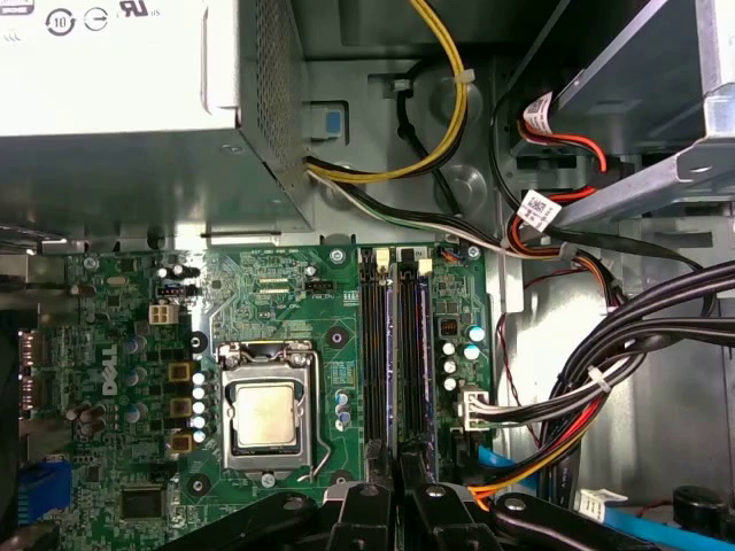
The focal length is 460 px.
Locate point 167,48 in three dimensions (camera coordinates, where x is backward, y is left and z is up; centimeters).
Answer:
(-10.4, 4.6, 5.4)

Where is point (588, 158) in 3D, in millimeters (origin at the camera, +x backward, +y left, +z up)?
(-253, -125, 69)

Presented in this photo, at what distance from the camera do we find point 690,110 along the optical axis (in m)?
0.195

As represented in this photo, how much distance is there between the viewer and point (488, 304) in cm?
25.1

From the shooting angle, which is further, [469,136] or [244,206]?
[469,136]

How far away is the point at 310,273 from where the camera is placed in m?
0.241

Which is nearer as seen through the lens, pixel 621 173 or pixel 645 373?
pixel 621 173

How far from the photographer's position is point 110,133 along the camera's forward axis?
0.341 ft

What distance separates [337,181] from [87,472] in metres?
0.201

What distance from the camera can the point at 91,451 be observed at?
23.8cm

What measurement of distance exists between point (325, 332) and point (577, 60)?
0.548 ft

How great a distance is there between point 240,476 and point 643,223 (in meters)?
0.233

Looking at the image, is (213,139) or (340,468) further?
(340,468)

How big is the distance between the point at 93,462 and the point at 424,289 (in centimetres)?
19.6

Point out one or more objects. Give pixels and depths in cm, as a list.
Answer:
- green board (288, 288): 24.3 cm
- processor socket (267, 414): 23.4 cm

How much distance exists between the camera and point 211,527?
88 millimetres

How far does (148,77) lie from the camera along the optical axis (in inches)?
4.07

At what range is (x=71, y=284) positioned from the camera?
0.796ft
